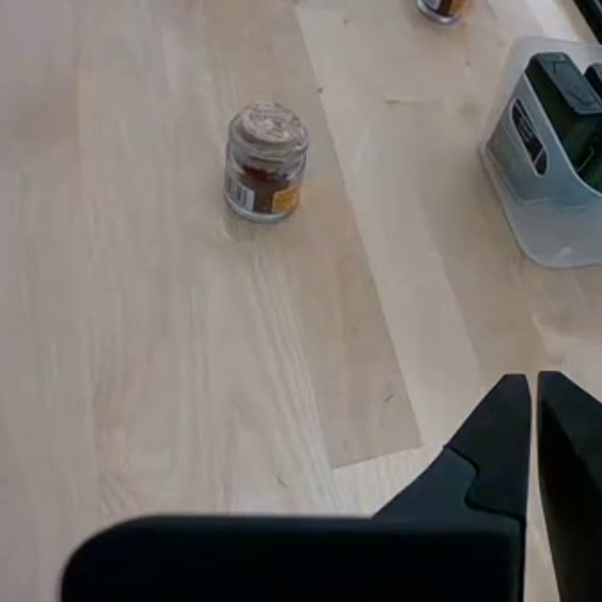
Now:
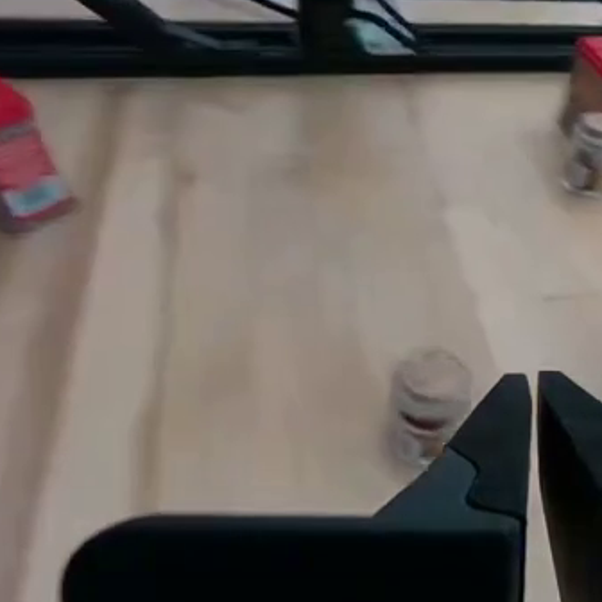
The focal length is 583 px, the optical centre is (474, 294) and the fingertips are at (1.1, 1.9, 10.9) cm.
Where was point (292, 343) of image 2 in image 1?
[122, 97]
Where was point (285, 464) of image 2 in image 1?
[112, 204]
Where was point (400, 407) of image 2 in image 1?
[235, 154]
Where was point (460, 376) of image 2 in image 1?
[297, 130]
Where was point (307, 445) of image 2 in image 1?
[136, 189]
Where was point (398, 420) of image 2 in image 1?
[233, 166]
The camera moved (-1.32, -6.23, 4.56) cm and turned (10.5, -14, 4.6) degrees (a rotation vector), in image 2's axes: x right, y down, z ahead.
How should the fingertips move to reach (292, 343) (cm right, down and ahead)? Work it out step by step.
Match in image 1: (122, 97)
Lens distortion: small
With the camera's turn undone = (122, 97) rotated by (-10.5, 14, -4.6) degrees = (295, 244)
Disparity in y = 244 - 343 = -99 px
Pixels from centre = 244 - 294 = -50 px
Depth = (focal length · move down - pixels from centre · move ahead) / disparity = (583 · (-6.23) - (-50) · 4.56) / (-99) = (-3632.09 - (-228)) / (-99) = -3404.09 / (-99) = 34.4 cm
Right of the camera = (x - centre x) · depth / focal length = (292 - 474) · 34.4 / 583 = -10.7 cm
Down from the camera = (y - centre y) · depth / focal length = (343 - 294) · 34.4 / 583 = 2.9 cm
From the fingertips = (right, down, depth) - fingertips = (-10.7, 2.9, 34.4) - (1.1, 1.9, 10.9) = (-11.8, 1.0, 23.5) cm
Between the fingers? no
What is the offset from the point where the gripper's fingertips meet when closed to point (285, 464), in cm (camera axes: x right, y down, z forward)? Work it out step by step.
Match in image 1: (112, 204)
Lens distortion: small
With the camera's turn undone = (112, 204) rotated by (-10.5, 14, -4.6) degrees = (287, 336)
Disparity in y = 336 - 464 = -128 px
Pixels from centre = 336 - 294 = 42 px
Depth = (focal length · move down - pixels from centre · move ahead) / disparity = (583 · (-6.23) - 42 · 4.56) / (-128) = (-3632.09 - 191.52) / (-128) = -3823.61 / (-128) = 29.9 cm
Right of the camera = (x - centre x) · depth / focal length = (285 - 474) · 29.9 / 583 = -9.7 cm
Down from the camera = (y - centre y) · depth / focal length = (464 - 294) · 29.9 / 583 = 8.7 cm
From the fingertips = (right, down, depth) - fingertips = (-9.7, 8.7, 29.9) - (1.1, 1.9, 10.9) = (-10.8, 6.8, 19.0) cm
Between the fingers? no
